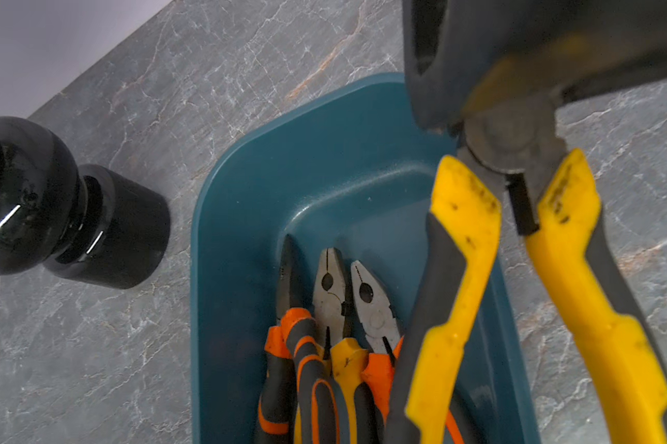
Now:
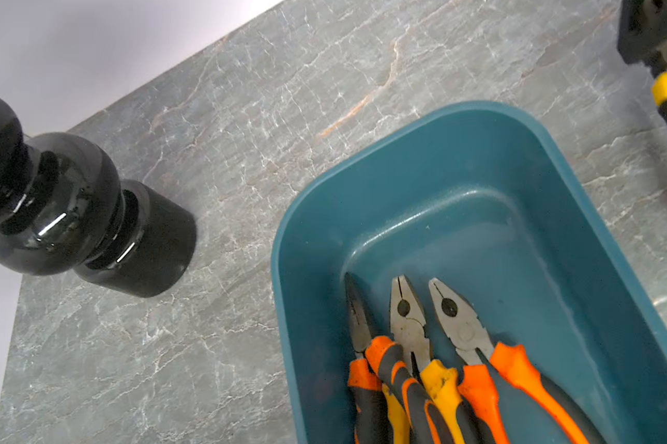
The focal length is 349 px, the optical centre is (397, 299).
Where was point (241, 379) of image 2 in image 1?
hidden
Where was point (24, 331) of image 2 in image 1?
[9, 334]
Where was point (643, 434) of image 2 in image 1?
hidden
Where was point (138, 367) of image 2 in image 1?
[126, 361]
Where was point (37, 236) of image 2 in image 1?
out of view
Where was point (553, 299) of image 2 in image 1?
hidden
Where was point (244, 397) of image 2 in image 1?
hidden
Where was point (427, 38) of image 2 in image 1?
out of view
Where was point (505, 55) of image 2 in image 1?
out of view
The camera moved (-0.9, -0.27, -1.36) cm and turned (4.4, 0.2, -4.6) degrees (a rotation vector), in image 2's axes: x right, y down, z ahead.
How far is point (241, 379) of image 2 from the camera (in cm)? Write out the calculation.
Match in image 1: hidden, so can't triangulate
Depth ≈ 27.1 cm
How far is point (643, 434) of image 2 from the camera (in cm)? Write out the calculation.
Match in image 1: hidden, so can't triangulate
Depth ≈ 17.2 cm
